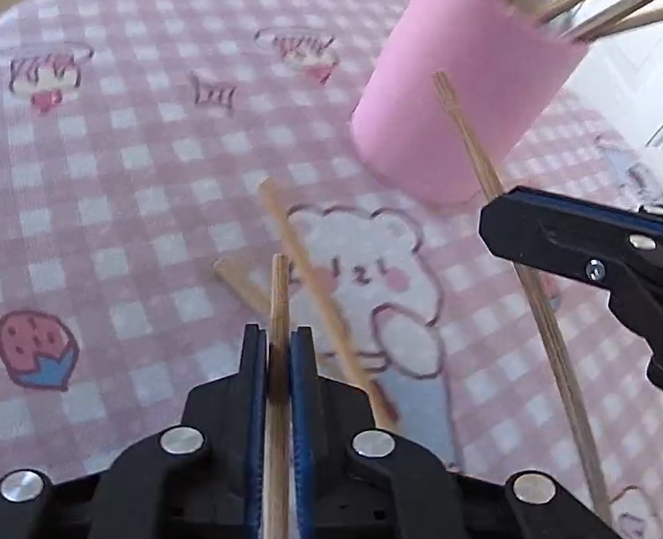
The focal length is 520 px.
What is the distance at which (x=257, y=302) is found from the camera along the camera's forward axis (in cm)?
19.1

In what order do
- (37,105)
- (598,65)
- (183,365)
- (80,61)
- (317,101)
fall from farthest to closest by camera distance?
(598,65), (317,101), (80,61), (37,105), (183,365)

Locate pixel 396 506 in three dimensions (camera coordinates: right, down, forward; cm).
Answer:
(1.0, 3.4, 6.9)

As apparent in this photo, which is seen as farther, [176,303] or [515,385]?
[515,385]

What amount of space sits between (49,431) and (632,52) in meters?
0.763

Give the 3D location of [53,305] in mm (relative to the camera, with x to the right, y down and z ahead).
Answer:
(-94, 14, 158)

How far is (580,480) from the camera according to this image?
0.199 metres

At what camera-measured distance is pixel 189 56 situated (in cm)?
25.2

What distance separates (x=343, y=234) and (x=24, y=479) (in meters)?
0.175

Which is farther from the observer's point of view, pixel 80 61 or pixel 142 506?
pixel 80 61

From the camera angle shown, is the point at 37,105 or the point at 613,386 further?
the point at 613,386

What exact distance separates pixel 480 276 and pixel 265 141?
0.397 ft

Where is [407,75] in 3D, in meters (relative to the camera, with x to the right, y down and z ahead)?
(0.035, -0.085, 0.217)

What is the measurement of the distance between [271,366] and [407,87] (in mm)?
152

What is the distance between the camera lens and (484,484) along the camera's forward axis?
0.079 meters

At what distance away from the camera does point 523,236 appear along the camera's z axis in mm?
134

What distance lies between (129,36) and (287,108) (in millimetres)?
97

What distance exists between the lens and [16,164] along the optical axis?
0.587ft

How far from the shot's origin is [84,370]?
0.152 meters

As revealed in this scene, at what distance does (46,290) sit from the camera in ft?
0.523

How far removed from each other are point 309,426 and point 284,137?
0.183 m

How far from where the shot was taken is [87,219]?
18.1 cm

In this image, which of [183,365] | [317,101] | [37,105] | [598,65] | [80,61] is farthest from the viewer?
[598,65]
